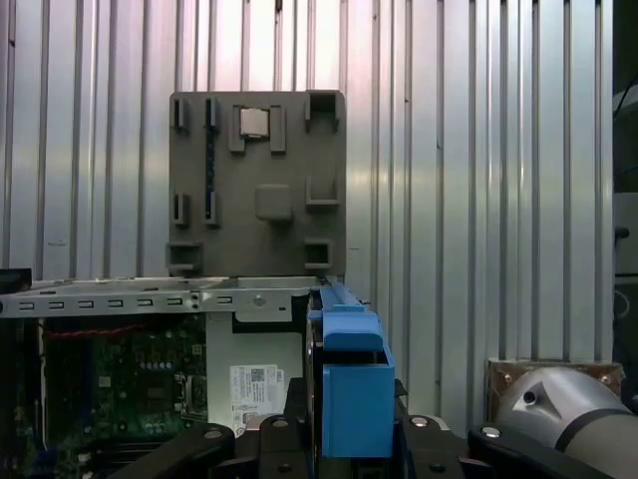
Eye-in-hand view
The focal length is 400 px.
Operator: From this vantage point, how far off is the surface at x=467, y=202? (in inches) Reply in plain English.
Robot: From where the picture was taken, the surface at x=467, y=202 is about 19 in away.
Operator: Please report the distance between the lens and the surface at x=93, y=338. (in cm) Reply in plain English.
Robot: Looking through the camera, the surface at x=93, y=338 is about 45 cm away.
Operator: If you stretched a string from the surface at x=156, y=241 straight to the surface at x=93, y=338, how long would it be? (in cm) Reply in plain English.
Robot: distance from the surface at x=156, y=241 to the surface at x=93, y=338 is roughly 13 cm
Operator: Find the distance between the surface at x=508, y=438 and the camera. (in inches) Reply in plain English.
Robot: The surface at x=508, y=438 sits 4 in from the camera.
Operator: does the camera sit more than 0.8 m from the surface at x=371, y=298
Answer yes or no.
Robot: no
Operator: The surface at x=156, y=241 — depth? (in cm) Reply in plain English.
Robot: Along the camera's viewing axis, the surface at x=156, y=241 is 47 cm out.
